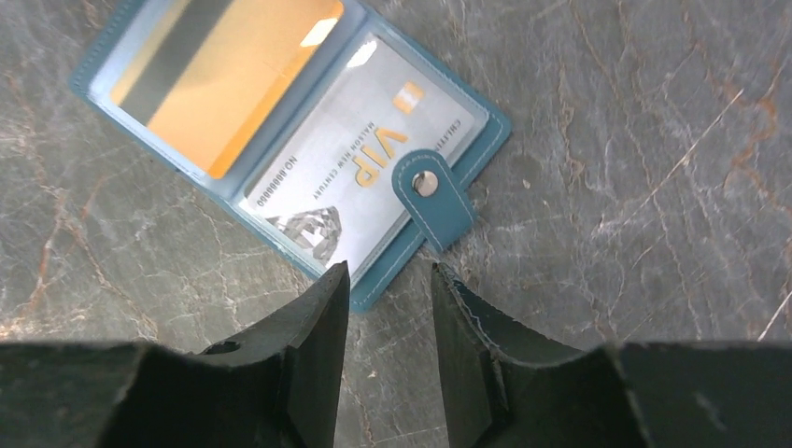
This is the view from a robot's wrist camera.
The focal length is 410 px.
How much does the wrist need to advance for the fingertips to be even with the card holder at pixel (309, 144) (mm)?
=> 45
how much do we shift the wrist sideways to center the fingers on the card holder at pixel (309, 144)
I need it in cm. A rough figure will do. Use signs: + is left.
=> +3
